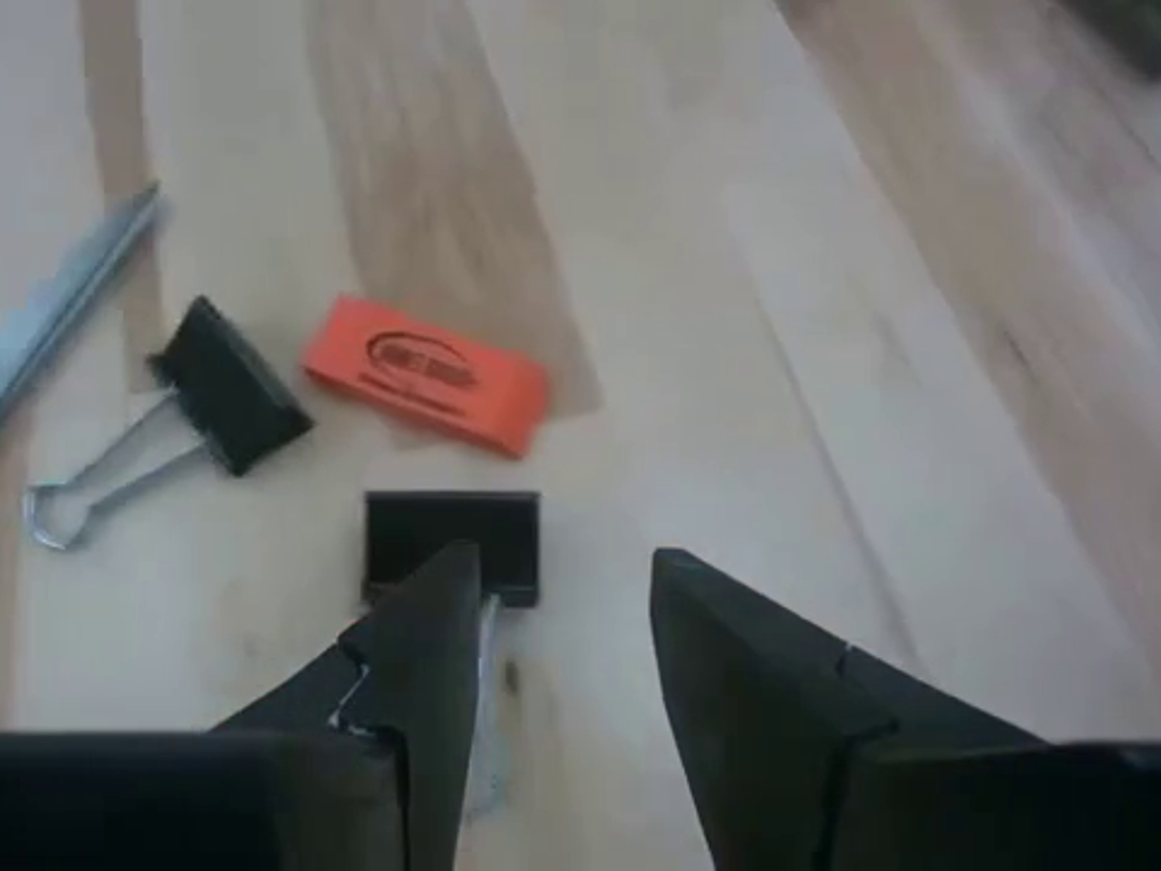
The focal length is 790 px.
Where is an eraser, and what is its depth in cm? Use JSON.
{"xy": [429, 373], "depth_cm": 16.3}
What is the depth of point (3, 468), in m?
0.159
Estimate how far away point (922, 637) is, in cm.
15.1
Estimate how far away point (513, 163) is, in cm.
19.6
